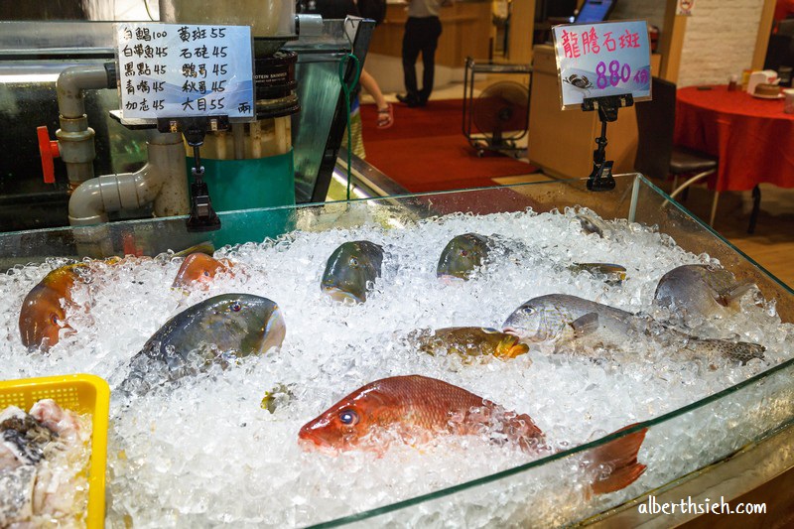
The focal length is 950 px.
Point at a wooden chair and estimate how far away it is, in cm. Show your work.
Position in the image: (662, 145)
Edge pixels: (652, 79), (710, 224)
Size in the image = sqrt((710 - 652)^2 + (224 - 79)^2) = 156 px
True size ≈ 78.7 cm
Distance from the camera = focal length * true size / size in the image = 950 * 78.7 / 156 = 479.3 cm
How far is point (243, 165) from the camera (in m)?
2.413
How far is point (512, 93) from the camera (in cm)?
648.8
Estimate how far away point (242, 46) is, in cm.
207.0
